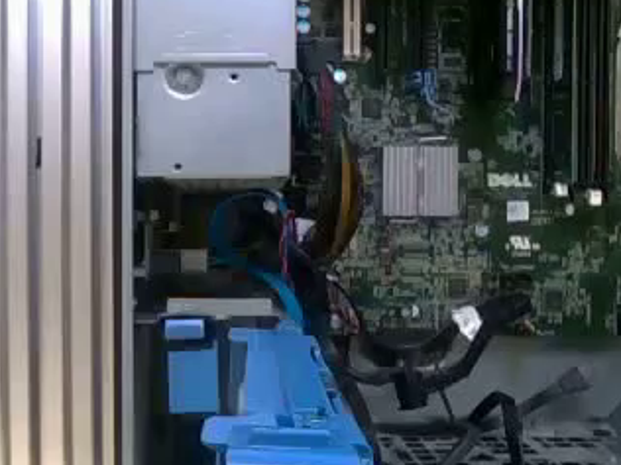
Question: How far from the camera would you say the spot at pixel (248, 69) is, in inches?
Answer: 12.4 inches from the camera.

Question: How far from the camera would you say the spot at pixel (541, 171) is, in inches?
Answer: 18.7 inches from the camera.

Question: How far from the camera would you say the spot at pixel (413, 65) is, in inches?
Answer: 18.3 inches from the camera.

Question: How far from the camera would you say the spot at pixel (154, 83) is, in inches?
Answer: 12.2 inches from the camera.

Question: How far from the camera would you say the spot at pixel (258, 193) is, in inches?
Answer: 14.9 inches from the camera.

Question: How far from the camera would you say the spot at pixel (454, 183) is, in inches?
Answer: 18.1 inches from the camera.

